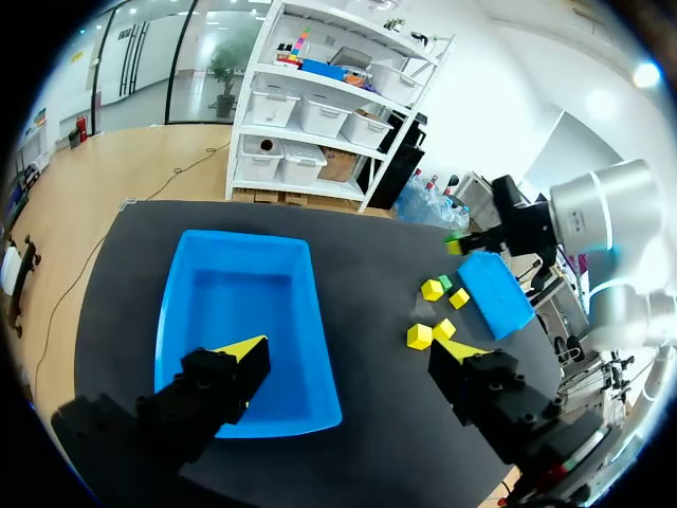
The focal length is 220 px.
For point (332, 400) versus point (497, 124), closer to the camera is point (332, 400).
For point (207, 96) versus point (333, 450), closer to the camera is point (333, 450).
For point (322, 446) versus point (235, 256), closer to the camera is point (322, 446).
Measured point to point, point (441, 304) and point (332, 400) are 0.331 meters apart.
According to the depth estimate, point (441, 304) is 0.431 meters from the camera.
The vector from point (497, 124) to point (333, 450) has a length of 3.059 meters.
